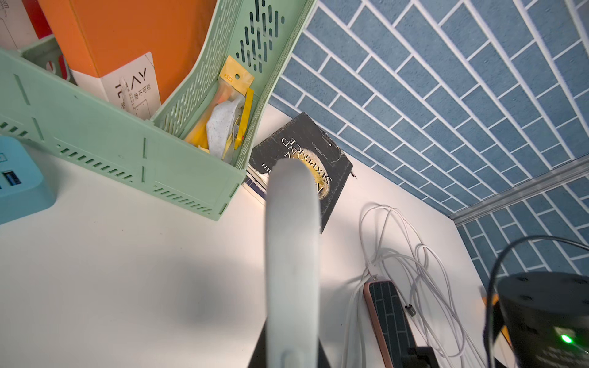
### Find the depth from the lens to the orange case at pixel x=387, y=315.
0.303 m

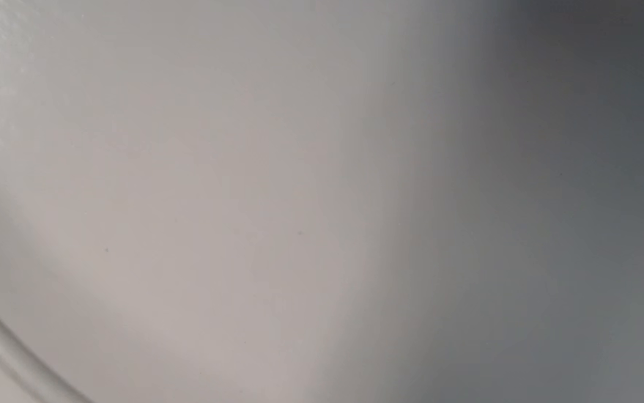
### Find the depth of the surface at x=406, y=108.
0.133 m

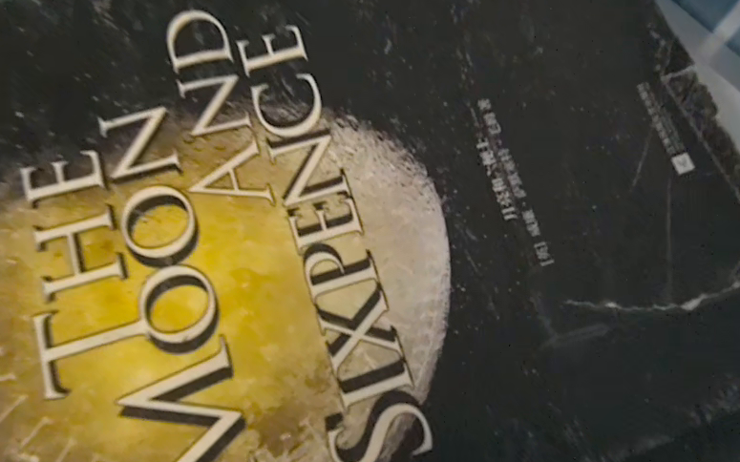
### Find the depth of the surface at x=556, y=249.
0.157 m

